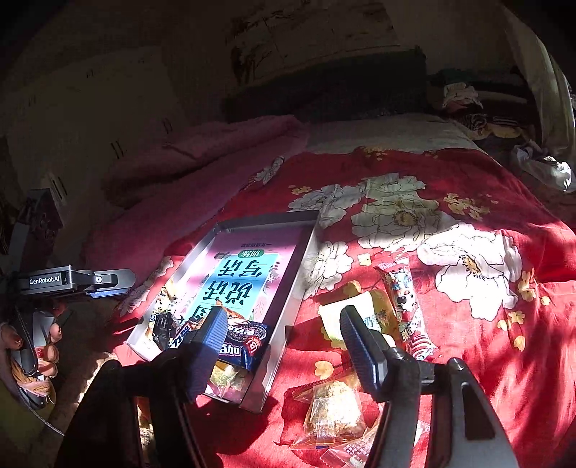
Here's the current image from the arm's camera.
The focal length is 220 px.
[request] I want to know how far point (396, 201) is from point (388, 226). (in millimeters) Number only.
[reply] 72
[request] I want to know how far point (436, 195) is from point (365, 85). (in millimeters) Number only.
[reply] 1814
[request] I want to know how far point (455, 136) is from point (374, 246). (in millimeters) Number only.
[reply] 827
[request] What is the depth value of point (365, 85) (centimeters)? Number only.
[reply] 144.4
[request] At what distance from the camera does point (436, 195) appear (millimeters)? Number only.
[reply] 328
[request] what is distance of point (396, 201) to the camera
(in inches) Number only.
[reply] 13.5
